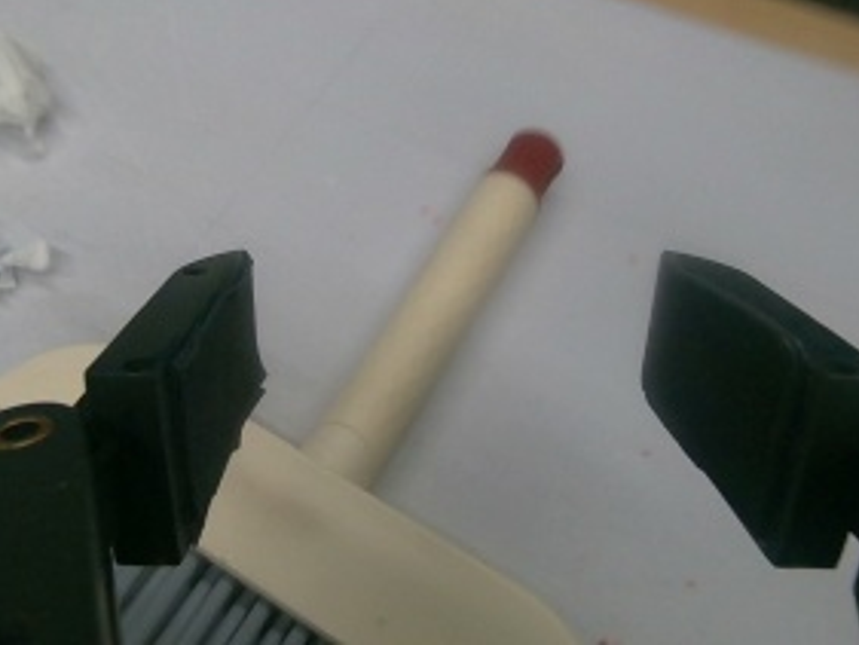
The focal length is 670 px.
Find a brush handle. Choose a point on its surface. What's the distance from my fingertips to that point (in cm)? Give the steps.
Where the fingertips would meet: pixel (451, 329), depth: about 11.2 cm
Brush handle: pixel (426, 325), depth: about 20.3 cm
Ahead = object depth - fingertip depth = 20.3 - 11.2 = 9.1 cm
Right of the fingertips: about 0.0 cm
Down from the fingertips: about 0.6 cm
Distance = sqrt(ahead^2 + right^2 + down^2) = sqrt(9.1^2 + 0.0^2 + 0.6^2) = 9.1 cm
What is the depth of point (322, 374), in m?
0.197
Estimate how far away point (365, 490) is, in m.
0.177
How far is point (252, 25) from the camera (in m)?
0.288
